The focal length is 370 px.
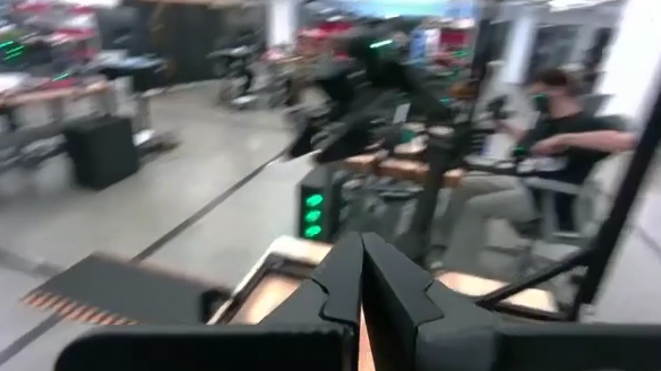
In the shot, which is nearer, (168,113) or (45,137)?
(45,137)

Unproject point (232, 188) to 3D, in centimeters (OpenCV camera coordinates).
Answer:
(-94.3, 2.8, 354.6)

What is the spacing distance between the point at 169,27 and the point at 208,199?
2771 millimetres

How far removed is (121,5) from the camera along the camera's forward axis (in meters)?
4.232

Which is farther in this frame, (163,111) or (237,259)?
(163,111)

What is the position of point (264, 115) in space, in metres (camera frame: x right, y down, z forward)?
(-0.999, -1.050, 5.558)

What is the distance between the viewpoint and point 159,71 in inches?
177.78

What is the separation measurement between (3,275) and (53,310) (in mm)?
559

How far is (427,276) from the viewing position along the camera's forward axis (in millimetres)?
76

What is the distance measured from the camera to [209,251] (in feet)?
8.480

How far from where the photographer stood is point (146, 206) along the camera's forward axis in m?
3.154

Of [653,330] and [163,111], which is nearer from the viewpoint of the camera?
[653,330]

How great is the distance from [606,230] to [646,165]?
145 mm

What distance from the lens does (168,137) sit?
4.777m

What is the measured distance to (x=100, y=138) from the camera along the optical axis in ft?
10.825

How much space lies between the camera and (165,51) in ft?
15.715

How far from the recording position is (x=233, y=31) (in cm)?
505.0

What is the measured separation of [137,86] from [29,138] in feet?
3.894

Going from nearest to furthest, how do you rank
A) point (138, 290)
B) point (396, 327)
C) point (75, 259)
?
point (396, 327) < point (138, 290) < point (75, 259)

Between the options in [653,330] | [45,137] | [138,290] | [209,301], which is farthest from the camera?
[45,137]

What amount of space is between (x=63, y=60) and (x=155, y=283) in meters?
2.523

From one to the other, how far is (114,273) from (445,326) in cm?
273.8

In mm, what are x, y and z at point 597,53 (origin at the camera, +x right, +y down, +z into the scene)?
(2168, -1072, 2946)
